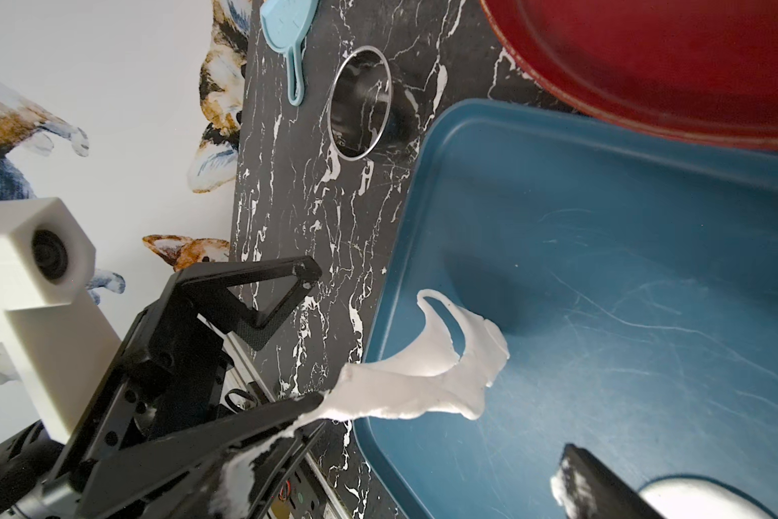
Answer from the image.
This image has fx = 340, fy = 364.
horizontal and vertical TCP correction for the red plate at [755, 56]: 13.3 cm to the right / 9.9 cm up
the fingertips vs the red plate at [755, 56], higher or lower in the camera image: lower
